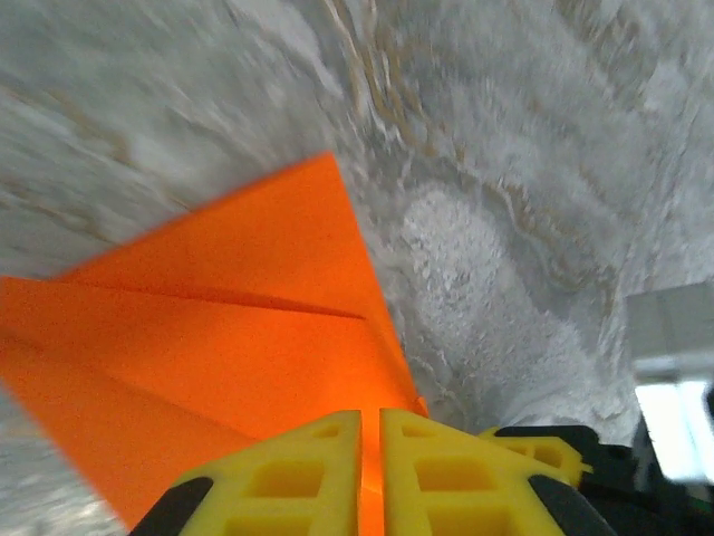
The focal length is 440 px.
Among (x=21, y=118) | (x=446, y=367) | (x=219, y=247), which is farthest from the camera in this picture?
(x=446, y=367)

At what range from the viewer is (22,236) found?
9.5 centimetres

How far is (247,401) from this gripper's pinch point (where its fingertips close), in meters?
0.05

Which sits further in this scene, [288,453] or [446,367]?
[446,367]

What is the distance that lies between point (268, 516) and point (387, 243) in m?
0.10

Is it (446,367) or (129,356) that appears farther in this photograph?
(446,367)

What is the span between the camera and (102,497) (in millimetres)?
112

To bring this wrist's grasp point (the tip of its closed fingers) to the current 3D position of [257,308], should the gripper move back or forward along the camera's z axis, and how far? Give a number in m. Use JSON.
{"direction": "forward", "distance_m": 0.035}

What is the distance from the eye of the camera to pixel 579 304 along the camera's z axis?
231 mm

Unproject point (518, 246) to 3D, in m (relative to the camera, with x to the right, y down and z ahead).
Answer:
(0.069, -0.010, 0.193)

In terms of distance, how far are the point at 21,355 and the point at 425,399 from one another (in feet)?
0.43

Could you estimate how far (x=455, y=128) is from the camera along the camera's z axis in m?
0.16

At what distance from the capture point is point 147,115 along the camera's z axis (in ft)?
0.34

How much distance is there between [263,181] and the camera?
124mm

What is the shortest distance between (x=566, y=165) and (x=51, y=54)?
0.20 metres

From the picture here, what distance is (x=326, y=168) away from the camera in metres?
0.13

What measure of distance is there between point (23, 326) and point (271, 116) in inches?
3.11

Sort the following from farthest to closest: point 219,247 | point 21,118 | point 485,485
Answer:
point 219,247 → point 21,118 → point 485,485

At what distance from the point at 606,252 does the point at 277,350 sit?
19.3 centimetres

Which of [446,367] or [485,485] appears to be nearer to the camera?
[485,485]

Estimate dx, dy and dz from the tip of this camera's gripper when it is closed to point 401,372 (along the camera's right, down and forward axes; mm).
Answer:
(13, 4, 72)

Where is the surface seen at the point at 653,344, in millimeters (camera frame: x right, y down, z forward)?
(73, 19, 110)

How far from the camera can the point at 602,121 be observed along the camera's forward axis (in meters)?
0.22

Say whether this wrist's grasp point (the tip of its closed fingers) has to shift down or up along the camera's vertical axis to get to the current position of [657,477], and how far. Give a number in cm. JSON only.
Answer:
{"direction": "down", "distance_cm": 3.2}

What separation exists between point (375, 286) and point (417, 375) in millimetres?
44

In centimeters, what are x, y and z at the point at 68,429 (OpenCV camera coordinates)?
(-7.2, 3.9, 10.5)

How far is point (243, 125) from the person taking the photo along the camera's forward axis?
0.387 ft
